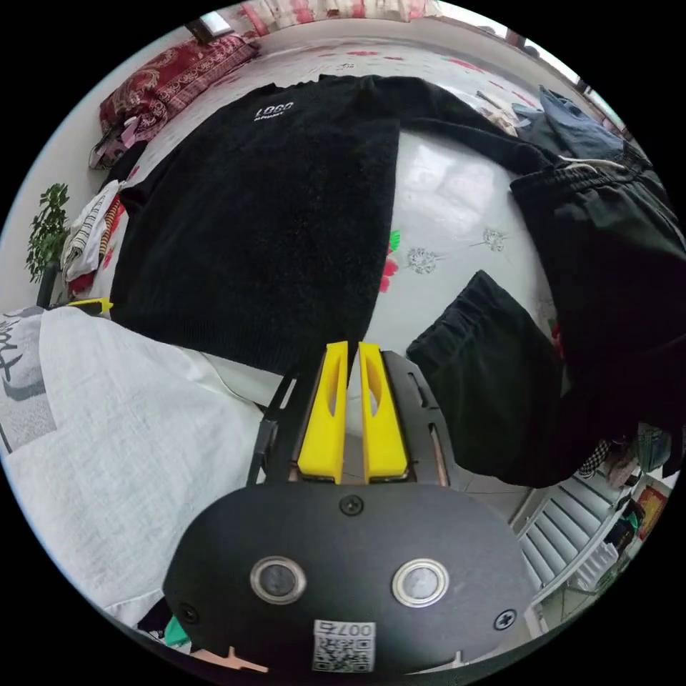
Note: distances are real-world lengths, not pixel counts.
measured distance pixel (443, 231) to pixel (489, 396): 24.2 cm
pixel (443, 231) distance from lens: 24.3 cm
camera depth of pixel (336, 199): 24.1 cm
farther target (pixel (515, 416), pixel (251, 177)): pixel (251, 177)
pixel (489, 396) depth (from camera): 22.2 cm
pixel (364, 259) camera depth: 24.8 cm
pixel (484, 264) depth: 23.7 cm
